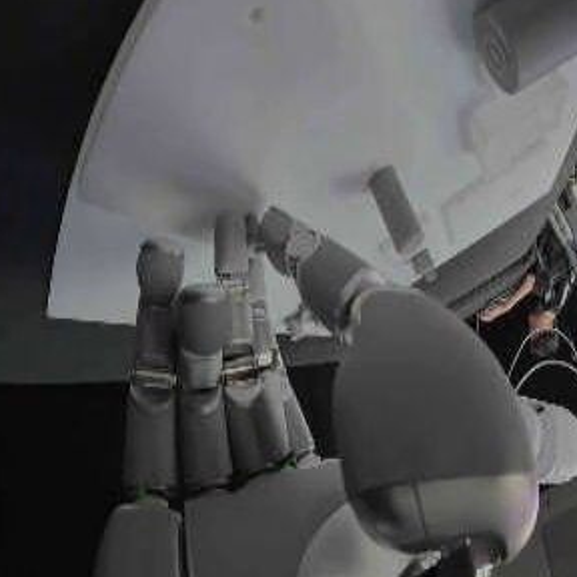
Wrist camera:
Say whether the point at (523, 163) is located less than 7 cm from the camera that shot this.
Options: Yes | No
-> No
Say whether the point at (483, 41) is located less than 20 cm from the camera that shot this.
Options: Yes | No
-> Yes
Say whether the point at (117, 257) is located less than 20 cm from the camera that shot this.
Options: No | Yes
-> Yes
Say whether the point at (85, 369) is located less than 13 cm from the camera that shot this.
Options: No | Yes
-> No
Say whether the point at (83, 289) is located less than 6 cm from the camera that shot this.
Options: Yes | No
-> No
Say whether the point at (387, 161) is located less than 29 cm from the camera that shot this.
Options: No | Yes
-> Yes
